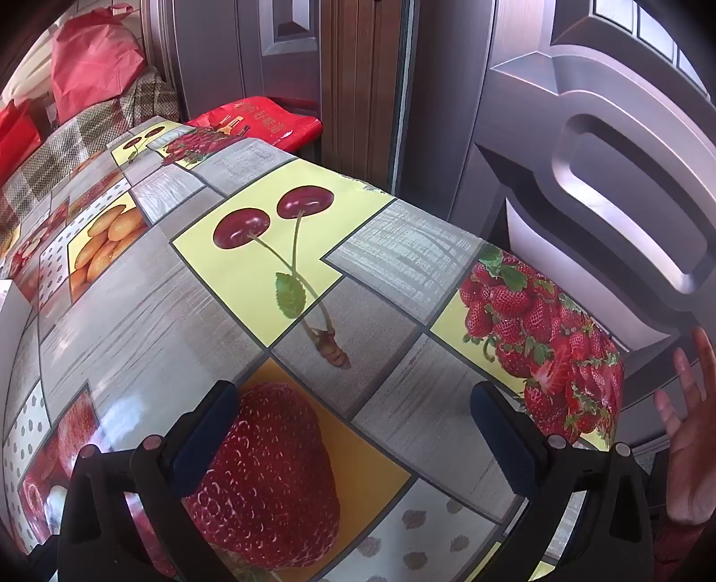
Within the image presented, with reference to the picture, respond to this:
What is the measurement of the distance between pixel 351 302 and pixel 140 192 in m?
0.26

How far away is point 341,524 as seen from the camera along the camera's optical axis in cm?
8.2

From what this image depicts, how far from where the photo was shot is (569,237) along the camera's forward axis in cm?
29.7

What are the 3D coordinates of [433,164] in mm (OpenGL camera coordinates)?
(125, 221, -385)

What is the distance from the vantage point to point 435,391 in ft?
0.37

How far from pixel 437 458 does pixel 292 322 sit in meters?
0.09

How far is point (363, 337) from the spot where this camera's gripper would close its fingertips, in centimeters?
2.1

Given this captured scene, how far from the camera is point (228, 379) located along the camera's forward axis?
0.11 m

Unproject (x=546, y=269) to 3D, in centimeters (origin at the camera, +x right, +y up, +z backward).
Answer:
(30.5, 5.4, -36.1)

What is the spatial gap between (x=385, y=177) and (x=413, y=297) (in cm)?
24.5

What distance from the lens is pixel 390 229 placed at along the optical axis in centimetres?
16.2

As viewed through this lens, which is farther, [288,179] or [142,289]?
[288,179]

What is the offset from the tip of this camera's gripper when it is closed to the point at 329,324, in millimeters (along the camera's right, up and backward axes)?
(-13, 27, 0)

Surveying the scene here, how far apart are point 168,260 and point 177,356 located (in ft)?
0.25

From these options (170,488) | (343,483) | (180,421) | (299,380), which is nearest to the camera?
(170,488)

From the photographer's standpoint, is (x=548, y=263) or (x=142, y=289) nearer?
(x=142, y=289)

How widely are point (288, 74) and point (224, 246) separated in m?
0.56

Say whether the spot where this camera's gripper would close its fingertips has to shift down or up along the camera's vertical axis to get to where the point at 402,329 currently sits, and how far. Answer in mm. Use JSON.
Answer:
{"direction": "up", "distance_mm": 25}

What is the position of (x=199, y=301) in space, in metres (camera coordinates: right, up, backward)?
(-0.086, 0.001, -0.136)

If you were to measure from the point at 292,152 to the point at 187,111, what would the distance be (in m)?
0.37

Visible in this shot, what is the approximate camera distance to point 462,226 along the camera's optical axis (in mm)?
437

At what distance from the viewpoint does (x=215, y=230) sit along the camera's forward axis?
0.17 m

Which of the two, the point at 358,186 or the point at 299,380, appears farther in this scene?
the point at 358,186

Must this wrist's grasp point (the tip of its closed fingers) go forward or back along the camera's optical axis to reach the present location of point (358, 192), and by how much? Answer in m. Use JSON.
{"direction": "forward", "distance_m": 0.053}

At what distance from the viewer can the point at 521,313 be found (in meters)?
0.13

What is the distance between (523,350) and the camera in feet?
0.39

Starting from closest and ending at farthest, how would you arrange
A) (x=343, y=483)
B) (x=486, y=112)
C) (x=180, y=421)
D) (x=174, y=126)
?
(x=180, y=421) → (x=343, y=483) → (x=486, y=112) → (x=174, y=126)
